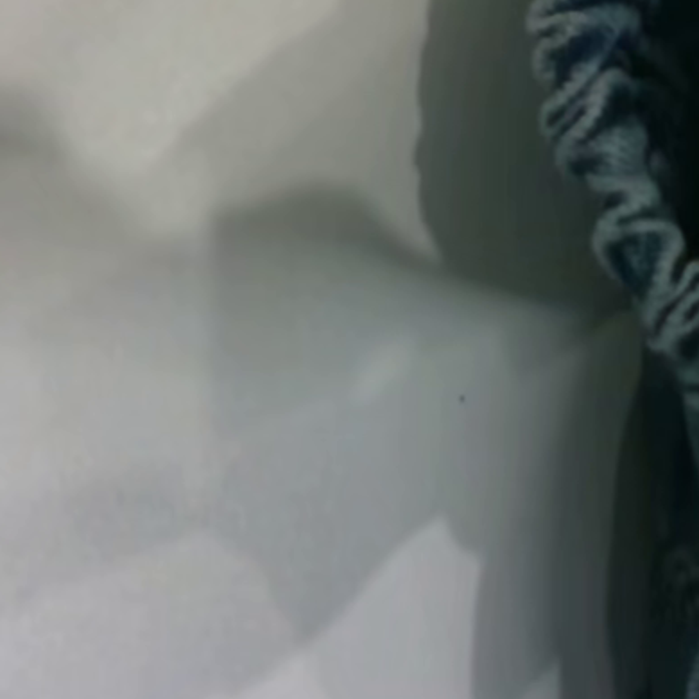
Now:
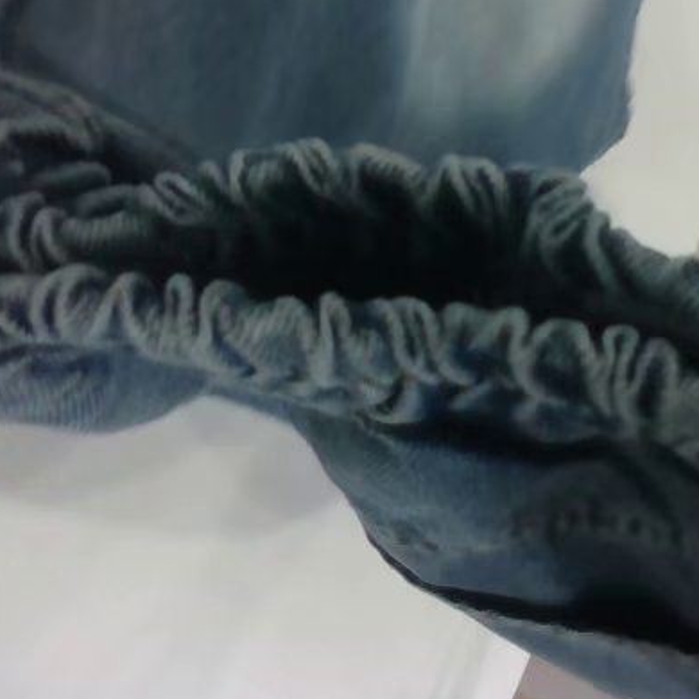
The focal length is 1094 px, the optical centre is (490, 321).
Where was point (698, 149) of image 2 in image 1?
out of view
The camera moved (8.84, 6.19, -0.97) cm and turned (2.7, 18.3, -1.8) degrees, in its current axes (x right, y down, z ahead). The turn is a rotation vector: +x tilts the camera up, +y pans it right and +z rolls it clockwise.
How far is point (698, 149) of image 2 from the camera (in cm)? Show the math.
Same point in image 1: out of view, so can't triangulate
Estimated depth ≈ 78.2 cm
